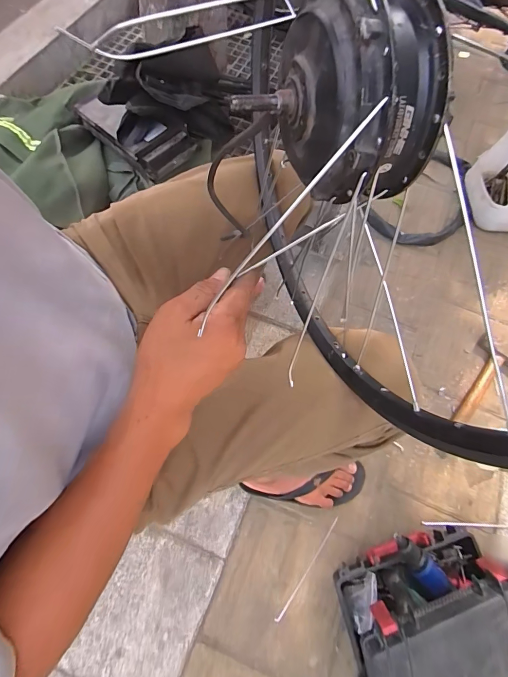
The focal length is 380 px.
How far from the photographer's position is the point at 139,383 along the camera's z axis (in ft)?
1.09

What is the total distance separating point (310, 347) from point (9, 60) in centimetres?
145.6

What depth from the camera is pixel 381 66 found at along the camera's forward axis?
0.20 m

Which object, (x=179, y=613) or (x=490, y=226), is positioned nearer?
(x=179, y=613)

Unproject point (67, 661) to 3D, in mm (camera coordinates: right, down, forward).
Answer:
(-313, 542, 742)

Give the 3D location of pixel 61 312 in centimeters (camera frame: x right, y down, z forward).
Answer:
(-14.7, -2.4, 30.2)

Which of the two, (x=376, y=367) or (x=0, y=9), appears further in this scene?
(x=0, y=9)

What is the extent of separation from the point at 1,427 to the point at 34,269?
113 mm

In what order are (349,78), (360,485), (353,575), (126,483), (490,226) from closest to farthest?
(349,78) → (126,483) → (353,575) → (360,485) → (490,226)

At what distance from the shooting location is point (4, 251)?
25.3 centimetres

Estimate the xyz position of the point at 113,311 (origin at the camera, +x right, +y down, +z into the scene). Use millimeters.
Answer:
(-139, -32, 388)

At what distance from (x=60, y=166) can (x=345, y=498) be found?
0.99 meters

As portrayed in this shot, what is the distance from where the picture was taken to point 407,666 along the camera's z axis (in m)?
0.55

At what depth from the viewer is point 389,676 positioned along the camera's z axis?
22.01 inches

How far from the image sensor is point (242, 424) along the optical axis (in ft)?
1.43

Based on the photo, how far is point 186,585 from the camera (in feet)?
2.58

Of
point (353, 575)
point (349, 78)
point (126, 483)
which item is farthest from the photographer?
point (353, 575)

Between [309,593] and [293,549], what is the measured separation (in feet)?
0.26

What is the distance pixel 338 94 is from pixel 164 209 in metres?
0.35

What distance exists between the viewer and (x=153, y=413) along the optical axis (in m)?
0.34

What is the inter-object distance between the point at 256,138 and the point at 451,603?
2.378 ft

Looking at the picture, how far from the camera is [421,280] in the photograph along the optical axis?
98.6cm

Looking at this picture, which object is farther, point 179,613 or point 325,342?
point 179,613
